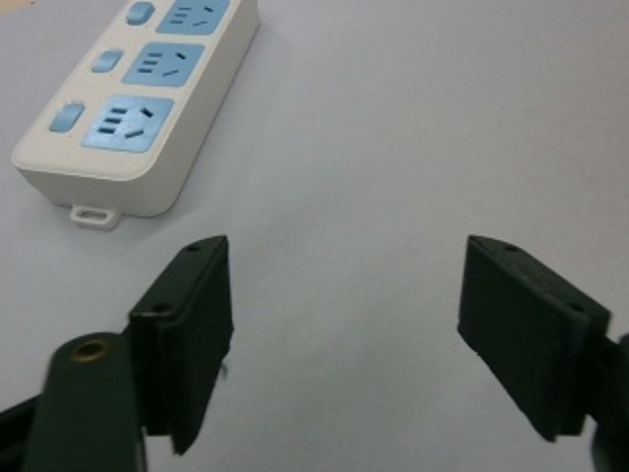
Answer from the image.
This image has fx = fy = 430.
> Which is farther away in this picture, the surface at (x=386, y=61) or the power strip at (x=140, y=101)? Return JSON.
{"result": "surface at (x=386, y=61)"}
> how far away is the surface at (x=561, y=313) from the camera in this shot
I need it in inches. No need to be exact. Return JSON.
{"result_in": 3}
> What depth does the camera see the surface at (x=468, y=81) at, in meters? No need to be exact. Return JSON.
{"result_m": 0.24}
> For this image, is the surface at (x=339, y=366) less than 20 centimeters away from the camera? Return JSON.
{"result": true}
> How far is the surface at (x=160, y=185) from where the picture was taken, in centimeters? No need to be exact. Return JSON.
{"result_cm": 19}
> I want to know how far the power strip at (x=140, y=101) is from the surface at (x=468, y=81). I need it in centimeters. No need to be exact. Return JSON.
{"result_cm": 17}
